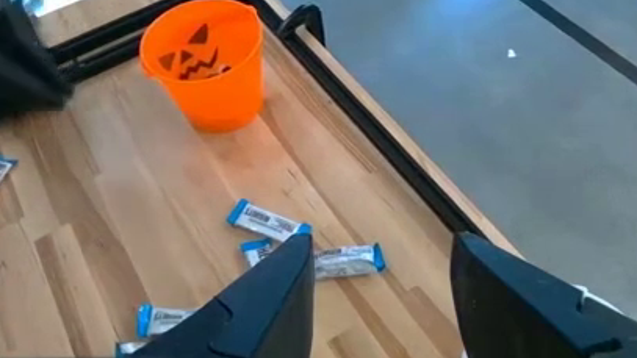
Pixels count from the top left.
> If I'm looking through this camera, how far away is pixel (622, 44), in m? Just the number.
1.871
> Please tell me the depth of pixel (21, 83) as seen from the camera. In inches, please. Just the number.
15.3
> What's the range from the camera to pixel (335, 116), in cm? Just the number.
67.6
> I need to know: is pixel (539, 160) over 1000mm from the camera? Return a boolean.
true
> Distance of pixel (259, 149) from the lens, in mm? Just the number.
659
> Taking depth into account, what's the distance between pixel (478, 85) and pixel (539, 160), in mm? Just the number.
370
